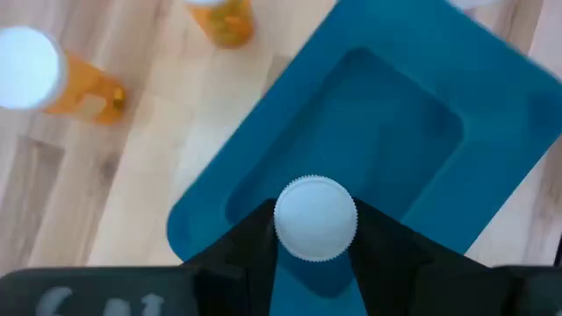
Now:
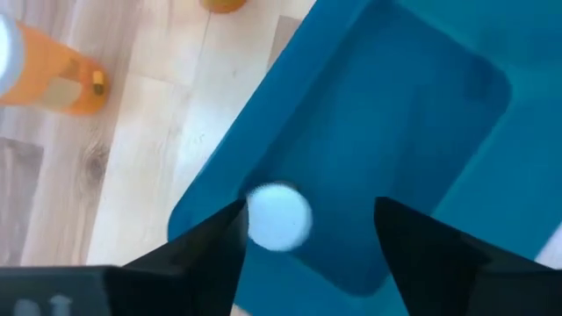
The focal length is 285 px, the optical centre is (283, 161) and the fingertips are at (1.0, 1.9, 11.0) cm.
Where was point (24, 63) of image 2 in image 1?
[66, 82]
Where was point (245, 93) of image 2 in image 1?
[240, 115]
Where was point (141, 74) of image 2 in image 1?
[155, 94]
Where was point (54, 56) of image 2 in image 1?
[85, 76]
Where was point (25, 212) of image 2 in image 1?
[42, 205]
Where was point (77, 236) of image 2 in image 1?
[85, 228]
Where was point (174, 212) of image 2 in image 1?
[174, 209]
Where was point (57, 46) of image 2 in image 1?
[88, 66]
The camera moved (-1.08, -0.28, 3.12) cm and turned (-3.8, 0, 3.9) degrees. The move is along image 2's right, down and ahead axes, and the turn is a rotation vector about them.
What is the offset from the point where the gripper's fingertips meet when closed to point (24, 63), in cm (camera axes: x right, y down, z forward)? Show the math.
Match in image 1: (66, 82)
Lens distortion: small
Corrected for the turn = (66, 82) rotated by (3.8, 0, -3.9) degrees = (56, 77)
Parallax in x = 56 - 24 = 32 px
Pixels from centre = 56 - 283 = -227 px
Depth = (focal length * move right - pixels from centre * move ahead) / parallax = (285 * (-1.08) - (-227) * 3.12) / 32 = (-307.8 - (-708.24)) / 32 = 400.44 / 32 = 12.5 cm
Right of the camera = (x - centre x) * depth / focal length = (24 - 283) * 12.5 / 285 = -11.4 cm
Down from the camera = (y - centre y) * depth / focal length = (63 - 161) * 12.5 / 285 = -4.3 cm
From the fingertips = (right, down, depth) - fingertips = (-11.4, -4.3, 12.5) - (1.0, 1.9, 11.0) = (-12.4, -6.2, 1.5) cm
Between the fingers? no
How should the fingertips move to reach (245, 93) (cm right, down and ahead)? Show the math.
Match in image 1: (240, 115)
Lens distortion: small
Corrected for the turn = (240, 115) rotated by (3.8, 0, -3.9) degrees = (236, 98)
Parallax in x = 236 - 245 = -9 px, too small to triangulate
Depth by eye ≈ 18.0 cm
Right of the camera = (x - centre x) * depth / focal length = (245 - 283) * 18.0 / 285 = -2.4 cm
Down from the camera = (y - centre y) * depth / focal length = (93 - 161) * 18.0 / 285 = -4.3 cm
From the fingertips = (right, down, depth) - fingertips = (-2.4, -4.3, 18.0) - (1.0, 1.9, 11.0) = (-3.4, -6.2, 7.0) cm
Between the fingers? no
